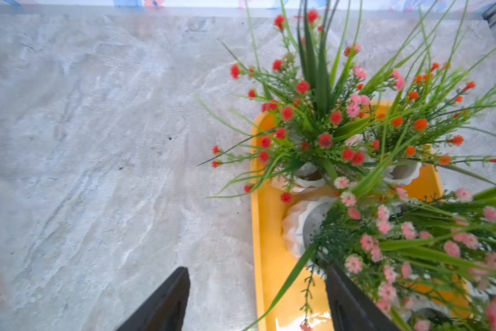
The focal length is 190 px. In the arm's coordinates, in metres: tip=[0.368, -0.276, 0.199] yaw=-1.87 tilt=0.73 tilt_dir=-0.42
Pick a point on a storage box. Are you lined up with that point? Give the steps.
Storage box: pixel (267, 229)
Going straight down, the gripper lands at: (245, 238)
Error right in the picture ≈ 0.032 m
Error up in the picture ≈ 0.012 m
Picture right, in the arm's axes = (cos(yaw), sin(yaw)) = (cos(-1.87), sin(-1.87)) = (-0.295, -0.956)
Picture up, in the arm's axes = (-sin(yaw), cos(yaw)) = (0.956, -0.295)
Move = error right · picture right + error up · picture up = 0.032 · (-0.295, -0.956) + 0.012 · (0.956, -0.295) = (0.002, -0.034) m
Target = tip + move = (0.368, -0.276) + (0.002, -0.034) = (0.370, -0.310) m
Length of the move = √(0.002² + (-0.034)²) = 0.034 m
Lined up (within 0.02 m)? 0.034 ≥ 0.02, so no
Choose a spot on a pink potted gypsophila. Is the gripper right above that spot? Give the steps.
Pink potted gypsophila: pixel (399, 243)
Going straight down, the gripper lands at: (245, 238)
Error right in the picture ≈ 0.105 m
Error up in the picture ≈ 0.009 m (measured in the arm's xy plane; from this camera angle, the point appears below the landing spot)
Picture right, in the arm's axes = (cos(yaw), sin(yaw)) = (cos(-1.87), sin(-1.87)) = (-0.295, -0.956)
Picture up, in the arm's axes = (-sin(yaw), cos(yaw)) = (0.956, -0.295)
Move = error right · picture right + error up · picture up = 0.105 · (-0.295, -0.956) + 0.009 · (0.956, -0.295) = (-0.022, -0.103) m
Target = tip + move = (0.368, -0.276) + (-0.022, -0.103) = (0.346, -0.379) m
Length of the move = √((-0.022)² + (-0.103)²) = 0.105 m
Lined up (within 0.02 m)? 0.105 ≥ 0.02, so no
